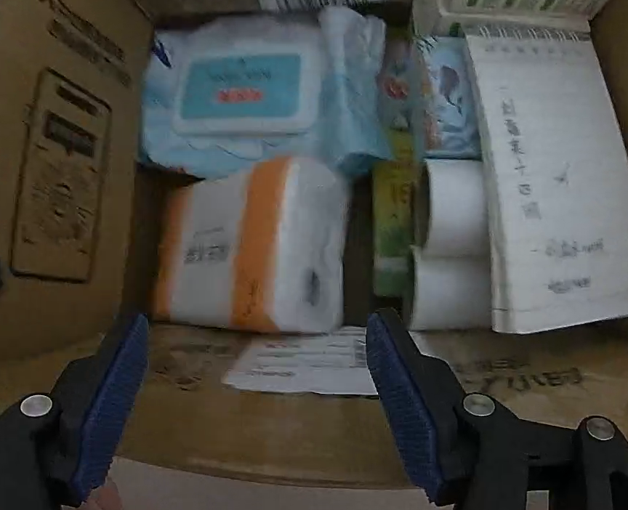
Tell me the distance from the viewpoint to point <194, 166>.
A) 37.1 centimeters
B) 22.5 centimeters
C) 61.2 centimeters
B
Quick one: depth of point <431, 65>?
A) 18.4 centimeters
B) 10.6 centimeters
A
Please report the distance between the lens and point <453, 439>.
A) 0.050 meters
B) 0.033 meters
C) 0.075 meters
C
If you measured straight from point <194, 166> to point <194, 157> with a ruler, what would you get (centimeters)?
0.5 centimeters
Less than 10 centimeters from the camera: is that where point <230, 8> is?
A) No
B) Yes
A
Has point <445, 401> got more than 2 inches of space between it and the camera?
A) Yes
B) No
A
